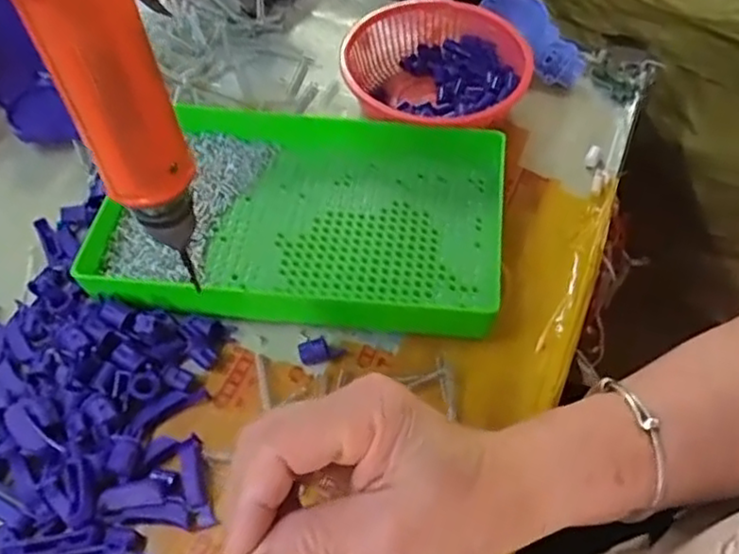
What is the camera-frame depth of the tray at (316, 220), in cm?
44.4
